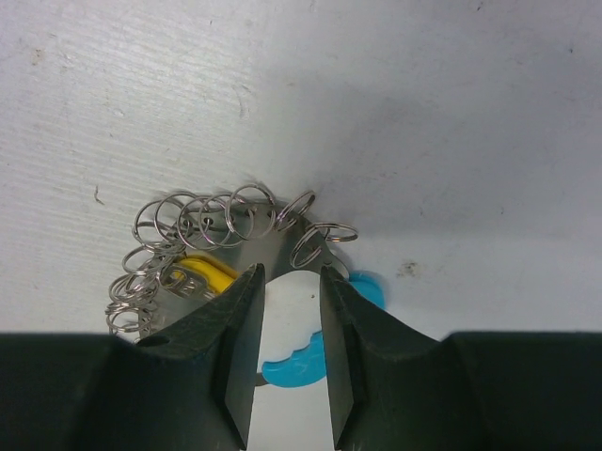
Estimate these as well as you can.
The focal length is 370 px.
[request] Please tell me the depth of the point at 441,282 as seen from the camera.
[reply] The range from the camera to the point at 441,282 is 18.4 centimetres.
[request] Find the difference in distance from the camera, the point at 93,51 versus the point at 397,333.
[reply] Compared with the point at 397,333, the point at 93,51 is farther from the lens by 4.3 centimetres.
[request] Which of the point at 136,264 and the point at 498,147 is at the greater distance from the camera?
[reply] Given the point at 136,264 and the point at 498,147, the farther one from the lens is the point at 136,264.
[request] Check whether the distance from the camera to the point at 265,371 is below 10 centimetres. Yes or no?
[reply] No
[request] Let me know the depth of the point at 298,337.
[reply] The point at 298,337 has a depth from the camera of 22.2 centimetres.
